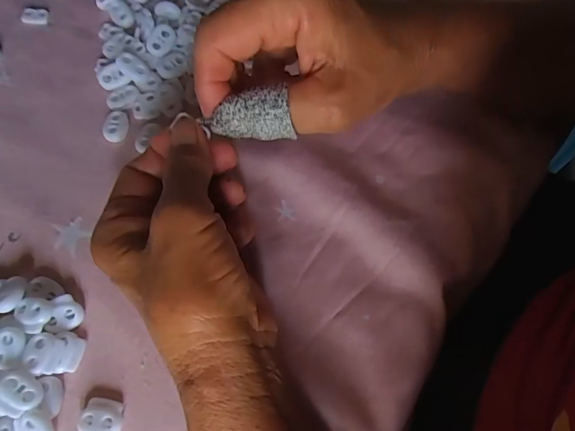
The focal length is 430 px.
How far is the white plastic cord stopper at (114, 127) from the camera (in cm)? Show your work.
Edges: (115, 110), (115, 143)
Physical size ≈ 2.2 cm
Size in pixels = 143 − 110 = 33 px
Distance from the camera = focal length × physical size ÷ size in pixels = 430 × 2.2 ÷ 33 = 28.7 cm
